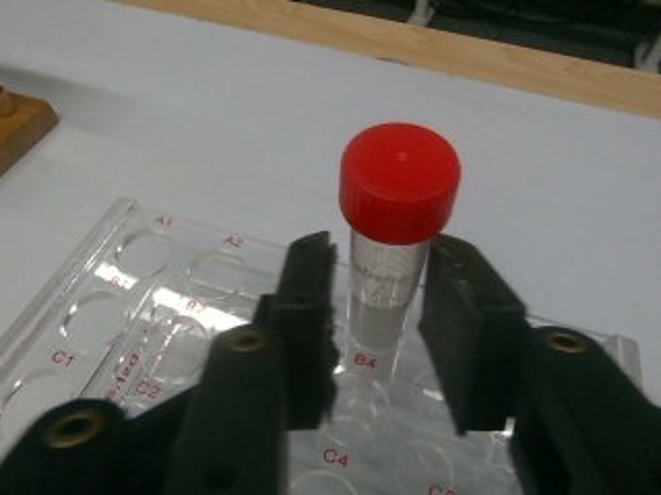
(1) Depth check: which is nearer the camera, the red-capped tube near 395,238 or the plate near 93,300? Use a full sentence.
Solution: Looking at the red-capped tube near 395,238 and the plate near 93,300, what sits nearer the lens is the red-capped tube.
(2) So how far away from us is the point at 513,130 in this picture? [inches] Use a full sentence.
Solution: Along the camera's viewing axis, the point at 513,130 is 11.0in out.
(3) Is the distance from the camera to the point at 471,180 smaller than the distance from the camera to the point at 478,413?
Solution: No.
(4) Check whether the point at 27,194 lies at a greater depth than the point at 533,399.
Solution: Yes.
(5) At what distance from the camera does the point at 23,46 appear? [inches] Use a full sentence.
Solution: From the lens, the point at 23,46 is about 13.0in away.
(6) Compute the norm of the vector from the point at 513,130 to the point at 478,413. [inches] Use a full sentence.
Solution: The segment joining the point at 513,130 and the point at 478,413 has a length of 9.6in.
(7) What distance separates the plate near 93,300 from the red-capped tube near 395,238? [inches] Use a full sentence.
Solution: The vector from the plate near 93,300 to the red-capped tube near 395,238 has a length of 3.8in.
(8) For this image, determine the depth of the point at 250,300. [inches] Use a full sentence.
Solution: Measured from the camera, the point at 250,300 is 4.9in away.
